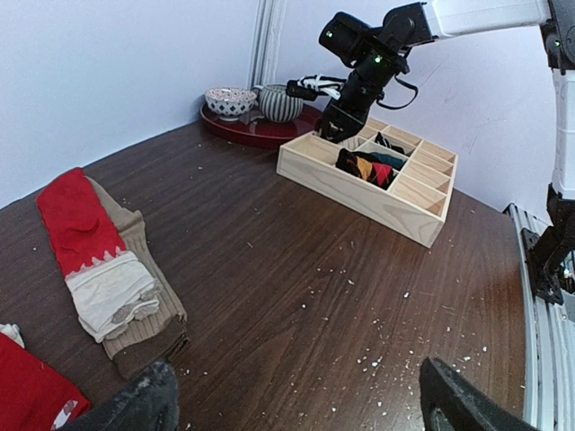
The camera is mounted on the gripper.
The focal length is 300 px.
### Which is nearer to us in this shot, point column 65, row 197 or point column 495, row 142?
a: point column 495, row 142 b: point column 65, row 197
b

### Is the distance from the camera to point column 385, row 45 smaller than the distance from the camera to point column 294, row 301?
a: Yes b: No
b

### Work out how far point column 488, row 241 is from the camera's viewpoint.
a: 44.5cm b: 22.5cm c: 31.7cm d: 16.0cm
a

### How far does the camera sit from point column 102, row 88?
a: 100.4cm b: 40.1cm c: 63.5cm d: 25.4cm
b

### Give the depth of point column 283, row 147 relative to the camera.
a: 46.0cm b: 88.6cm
a

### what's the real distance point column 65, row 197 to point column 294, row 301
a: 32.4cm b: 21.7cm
a

